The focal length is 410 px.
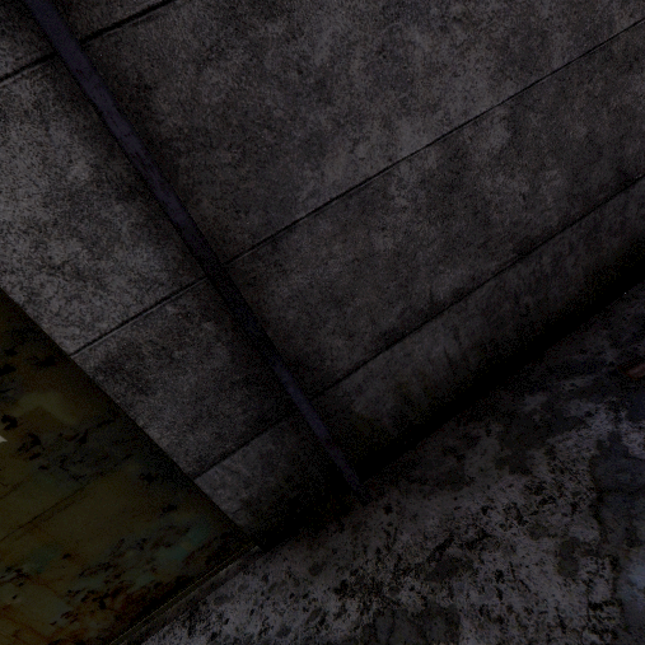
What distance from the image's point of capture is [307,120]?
2810 millimetres

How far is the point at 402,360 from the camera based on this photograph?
3668mm

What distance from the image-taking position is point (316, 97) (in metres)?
2.79

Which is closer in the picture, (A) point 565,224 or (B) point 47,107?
(B) point 47,107

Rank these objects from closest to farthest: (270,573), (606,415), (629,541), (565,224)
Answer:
(629,541)
(606,415)
(270,573)
(565,224)

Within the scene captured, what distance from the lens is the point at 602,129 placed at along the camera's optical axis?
3684 mm

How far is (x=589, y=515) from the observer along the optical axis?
2.76 metres

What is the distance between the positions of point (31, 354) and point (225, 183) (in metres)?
1.73

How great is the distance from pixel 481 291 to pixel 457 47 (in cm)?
189

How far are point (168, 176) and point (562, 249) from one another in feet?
11.7

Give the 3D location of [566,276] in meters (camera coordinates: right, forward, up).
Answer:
(2.51, 4.08, 0.46)

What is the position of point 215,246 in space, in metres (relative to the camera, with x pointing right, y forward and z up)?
(-0.71, 2.83, 0.50)

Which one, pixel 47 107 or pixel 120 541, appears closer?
pixel 47 107

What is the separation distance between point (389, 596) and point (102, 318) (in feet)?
9.42

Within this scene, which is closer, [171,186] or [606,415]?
[171,186]

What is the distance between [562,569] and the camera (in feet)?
8.41

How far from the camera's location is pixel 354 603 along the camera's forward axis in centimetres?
301

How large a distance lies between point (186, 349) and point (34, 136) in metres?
1.44

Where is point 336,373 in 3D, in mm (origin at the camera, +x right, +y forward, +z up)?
(127, 3460, -445)

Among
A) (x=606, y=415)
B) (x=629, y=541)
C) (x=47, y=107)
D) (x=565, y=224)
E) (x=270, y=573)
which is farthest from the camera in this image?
(x=565, y=224)

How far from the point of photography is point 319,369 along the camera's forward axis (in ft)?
11.1

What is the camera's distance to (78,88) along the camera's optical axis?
2.37 m

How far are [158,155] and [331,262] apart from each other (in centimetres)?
131
